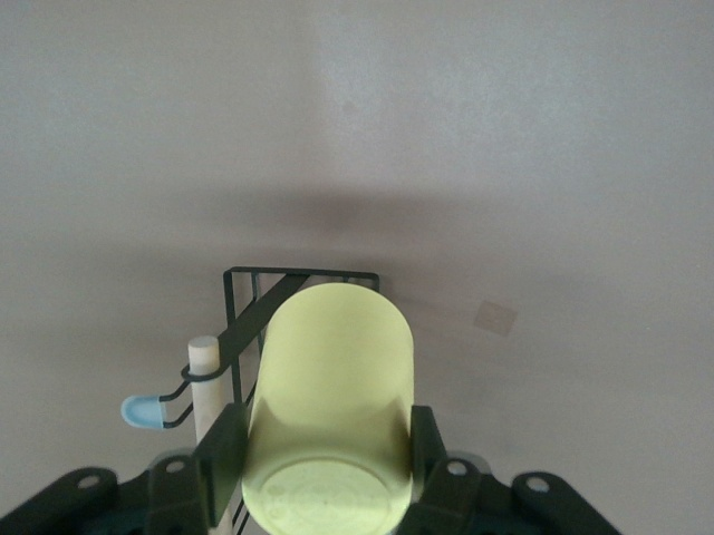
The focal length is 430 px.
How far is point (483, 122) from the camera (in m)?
0.31
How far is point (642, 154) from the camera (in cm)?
30.2
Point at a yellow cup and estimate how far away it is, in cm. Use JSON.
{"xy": [328, 465], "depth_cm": 12.5}
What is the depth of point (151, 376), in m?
0.41
